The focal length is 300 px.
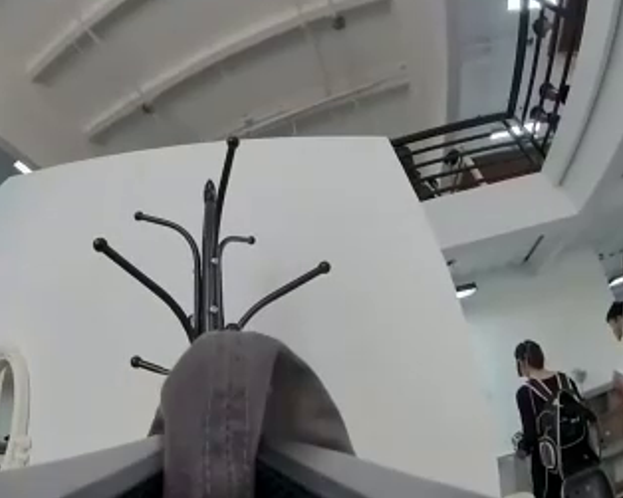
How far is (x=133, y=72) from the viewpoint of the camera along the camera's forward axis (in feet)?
13.674

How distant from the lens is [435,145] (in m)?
3.110

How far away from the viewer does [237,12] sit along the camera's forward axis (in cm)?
396.0

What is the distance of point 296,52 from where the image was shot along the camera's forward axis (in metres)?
4.631

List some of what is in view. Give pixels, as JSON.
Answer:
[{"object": "grey strap", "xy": [213, 439]}]

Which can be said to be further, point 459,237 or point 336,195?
point 459,237

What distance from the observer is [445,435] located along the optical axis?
1.735ft

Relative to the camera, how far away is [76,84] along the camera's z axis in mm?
3911

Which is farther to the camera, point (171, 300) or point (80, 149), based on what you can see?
point (80, 149)

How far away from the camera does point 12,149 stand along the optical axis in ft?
10.422

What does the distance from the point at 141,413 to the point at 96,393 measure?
0.223m

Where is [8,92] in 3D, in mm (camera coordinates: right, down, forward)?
(-4657, -2866, 3082)

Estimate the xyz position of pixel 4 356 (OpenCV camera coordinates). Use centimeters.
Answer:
(-138.5, 47.3, 85.2)

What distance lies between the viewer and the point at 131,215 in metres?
1.112

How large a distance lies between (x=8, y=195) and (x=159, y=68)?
3439 mm

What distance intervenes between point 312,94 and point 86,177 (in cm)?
468.9

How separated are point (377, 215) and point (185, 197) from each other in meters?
0.697

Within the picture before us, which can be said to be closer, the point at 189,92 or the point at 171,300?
the point at 171,300
